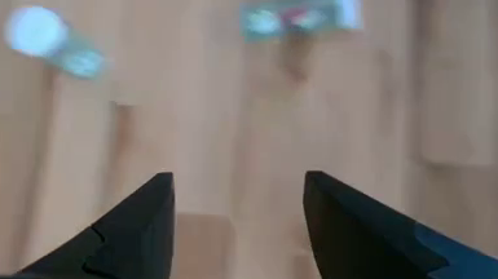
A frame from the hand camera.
Is the white cap seen at (35, 30) rightward of where the gripper currently is?
no
How far in front of the tool tip does the white cap seen at (35, 30) sit along the gripper's axis, ignoring sideways offset?
Around 0.130 metres to go.
Please report the up or down distance, in the wrist camera image, between the gripper's pointing line and the white cap seen at (35, 30).
It's 0.021 metres up.
